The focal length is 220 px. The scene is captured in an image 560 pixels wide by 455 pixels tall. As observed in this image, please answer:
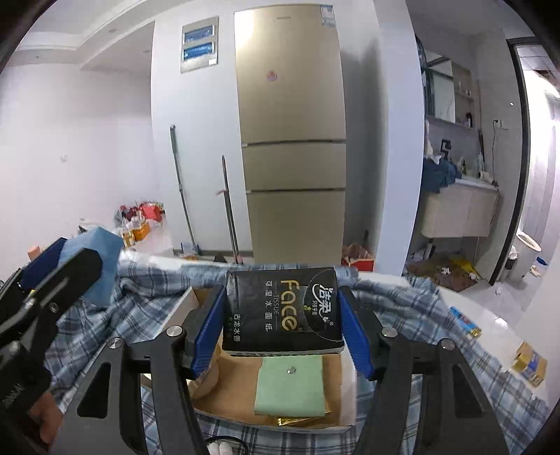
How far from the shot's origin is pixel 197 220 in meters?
1.78

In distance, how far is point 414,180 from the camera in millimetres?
1049

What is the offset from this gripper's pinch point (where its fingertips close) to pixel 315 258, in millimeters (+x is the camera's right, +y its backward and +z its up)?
(215, -1127, -110)

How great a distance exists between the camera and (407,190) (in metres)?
1.08

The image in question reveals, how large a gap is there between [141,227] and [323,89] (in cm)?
255.8

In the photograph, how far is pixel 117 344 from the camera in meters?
0.06

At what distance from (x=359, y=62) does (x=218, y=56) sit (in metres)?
1.05

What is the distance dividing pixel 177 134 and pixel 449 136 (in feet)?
7.23

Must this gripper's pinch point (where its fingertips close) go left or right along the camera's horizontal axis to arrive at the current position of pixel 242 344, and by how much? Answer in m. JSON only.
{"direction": "left", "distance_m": 0.019}

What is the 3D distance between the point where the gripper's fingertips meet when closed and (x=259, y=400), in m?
0.14

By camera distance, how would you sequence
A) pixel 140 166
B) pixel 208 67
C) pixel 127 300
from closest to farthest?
1. pixel 127 300
2. pixel 208 67
3. pixel 140 166

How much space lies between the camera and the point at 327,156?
1.00 metres

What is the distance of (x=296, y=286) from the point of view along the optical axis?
0.11 m

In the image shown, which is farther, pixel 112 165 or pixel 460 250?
pixel 112 165

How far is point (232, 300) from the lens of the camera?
0.11 meters

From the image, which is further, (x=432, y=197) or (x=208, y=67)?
(x=208, y=67)

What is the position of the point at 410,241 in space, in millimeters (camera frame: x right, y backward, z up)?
(857, -1224, -51)

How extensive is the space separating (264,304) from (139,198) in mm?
3405

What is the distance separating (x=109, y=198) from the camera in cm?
222.7

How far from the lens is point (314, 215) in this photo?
113.9 centimetres

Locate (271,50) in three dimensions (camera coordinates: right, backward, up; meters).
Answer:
(-0.039, -0.774, 0.908)

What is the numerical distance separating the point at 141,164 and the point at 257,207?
2628 mm

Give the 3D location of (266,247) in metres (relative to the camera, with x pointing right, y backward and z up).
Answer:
(-0.076, -1.256, -0.078)

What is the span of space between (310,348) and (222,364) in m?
0.20

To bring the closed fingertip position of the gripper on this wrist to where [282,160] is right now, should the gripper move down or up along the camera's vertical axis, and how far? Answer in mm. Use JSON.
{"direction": "up", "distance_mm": 403}

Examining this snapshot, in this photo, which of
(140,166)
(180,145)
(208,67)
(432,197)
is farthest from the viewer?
(140,166)

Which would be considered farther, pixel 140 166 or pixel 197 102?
pixel 140 166
